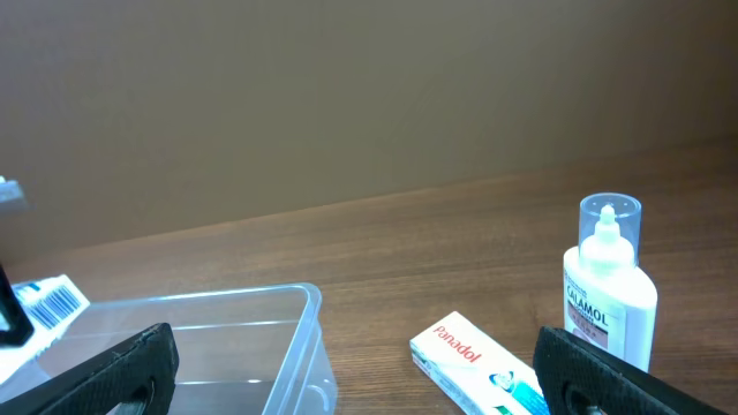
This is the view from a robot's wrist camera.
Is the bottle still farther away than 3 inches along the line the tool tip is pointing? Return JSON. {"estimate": true}
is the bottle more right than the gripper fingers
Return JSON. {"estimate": true}
